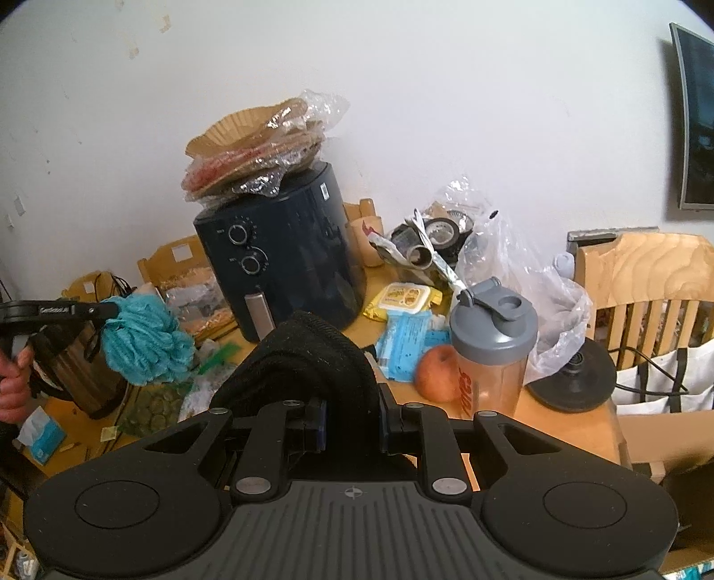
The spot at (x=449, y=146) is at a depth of 0.685 m.
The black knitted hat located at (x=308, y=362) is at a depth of 0.133 m.
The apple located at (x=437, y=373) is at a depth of 0.406 m.
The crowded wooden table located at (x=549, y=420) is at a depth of 0.356 m.
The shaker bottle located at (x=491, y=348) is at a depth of 0.272 m.
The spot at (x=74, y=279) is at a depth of 1.060 m.
